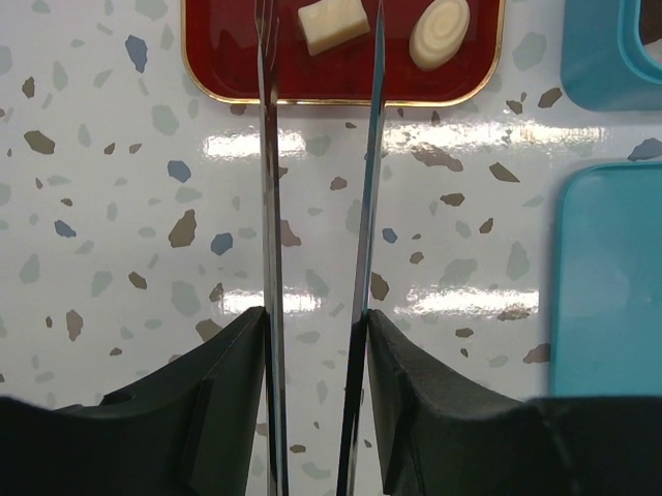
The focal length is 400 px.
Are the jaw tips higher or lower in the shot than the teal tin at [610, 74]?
lower
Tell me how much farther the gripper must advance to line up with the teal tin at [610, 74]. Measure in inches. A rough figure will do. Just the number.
4
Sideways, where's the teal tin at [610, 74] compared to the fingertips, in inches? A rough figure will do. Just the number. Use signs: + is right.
+5
